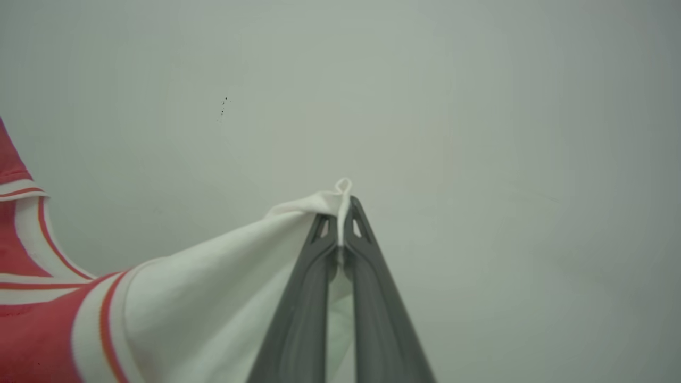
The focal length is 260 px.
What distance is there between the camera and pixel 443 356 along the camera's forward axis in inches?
17.36

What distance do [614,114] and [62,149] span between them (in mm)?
1022

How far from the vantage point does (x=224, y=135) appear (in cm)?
47.9

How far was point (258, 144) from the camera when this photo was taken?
0.47m

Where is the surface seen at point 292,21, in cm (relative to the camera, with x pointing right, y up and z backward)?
(-8.5, 29.7, -45.4)

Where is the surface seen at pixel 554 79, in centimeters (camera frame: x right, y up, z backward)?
(31.5, 16.0, -36.8)

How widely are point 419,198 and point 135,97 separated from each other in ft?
1.91

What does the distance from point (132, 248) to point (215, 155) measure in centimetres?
28.1

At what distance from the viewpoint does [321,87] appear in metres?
0.45

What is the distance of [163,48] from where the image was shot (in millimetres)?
486

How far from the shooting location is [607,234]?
0.39 meters

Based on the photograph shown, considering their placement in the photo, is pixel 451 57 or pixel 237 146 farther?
pixel 237 146

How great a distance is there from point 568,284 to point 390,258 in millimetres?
287

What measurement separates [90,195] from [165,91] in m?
0.29

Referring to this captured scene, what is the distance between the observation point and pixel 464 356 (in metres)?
0.43

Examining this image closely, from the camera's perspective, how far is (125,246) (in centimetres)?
53.4

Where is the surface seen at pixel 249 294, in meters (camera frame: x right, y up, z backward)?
(-0.043, -0.051, -0.123)

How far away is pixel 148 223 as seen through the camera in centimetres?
52.0

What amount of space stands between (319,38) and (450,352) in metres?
0.59
